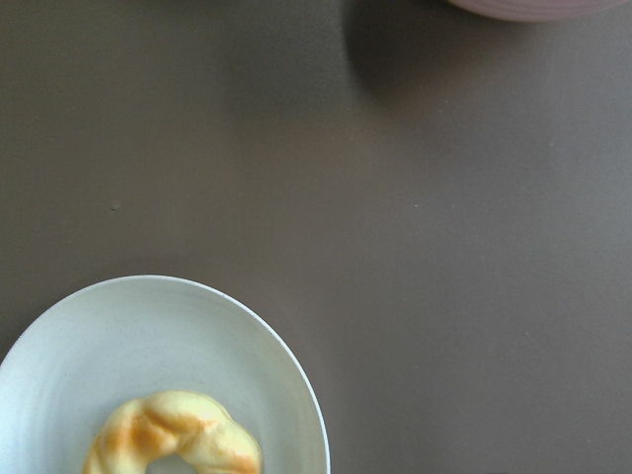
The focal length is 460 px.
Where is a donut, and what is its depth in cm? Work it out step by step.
Position in the image: (159, 425)
Edge pixels: (99, 432), (247, 432)
Size in the image = 247 − 99 = 148 px
True size ≈ 8.4 cm
Depth = focal length × true size / size in the image = 460 × 8.4 / 148 = 26.1 cm
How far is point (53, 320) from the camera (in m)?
0.28
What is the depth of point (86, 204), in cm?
30.6
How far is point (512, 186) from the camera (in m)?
0.28
